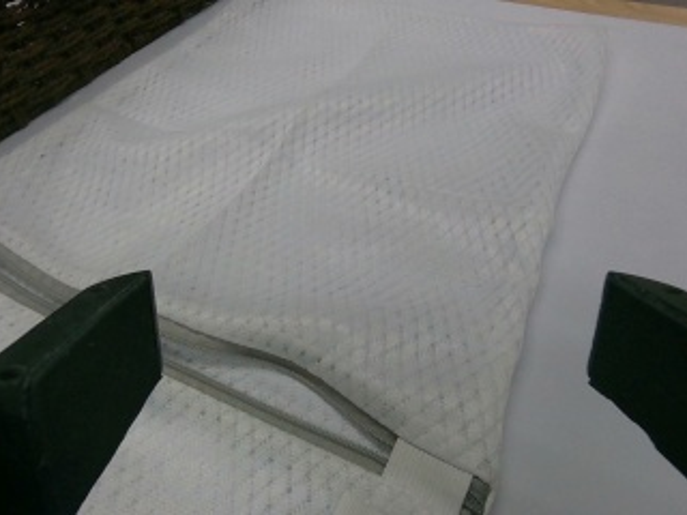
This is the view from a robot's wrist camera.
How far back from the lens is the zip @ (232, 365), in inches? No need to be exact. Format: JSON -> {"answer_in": 7}
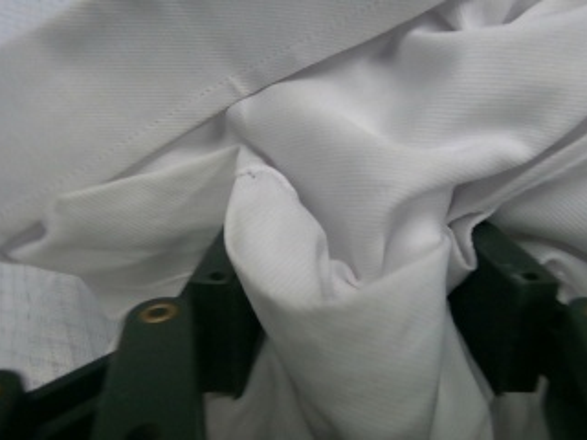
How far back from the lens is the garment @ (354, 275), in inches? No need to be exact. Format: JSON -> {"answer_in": 3}
